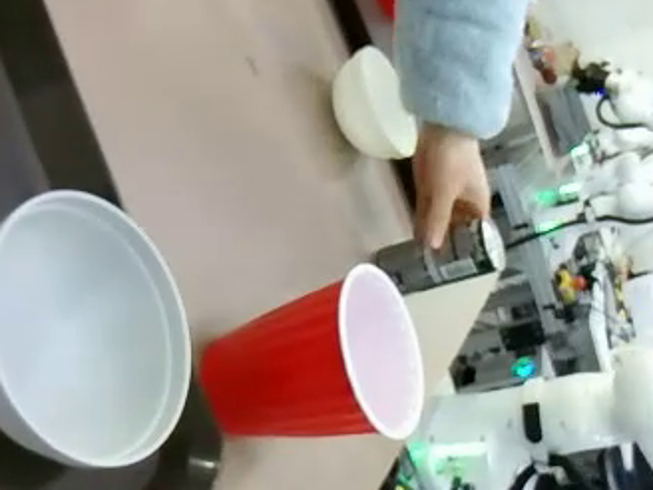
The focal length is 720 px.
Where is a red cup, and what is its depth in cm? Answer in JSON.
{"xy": [309, 361], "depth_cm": 36.5}
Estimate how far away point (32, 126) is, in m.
0.325
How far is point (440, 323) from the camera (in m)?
0.807
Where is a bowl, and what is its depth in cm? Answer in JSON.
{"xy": [76, 329], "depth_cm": 30.7}
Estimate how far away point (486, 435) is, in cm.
100.7
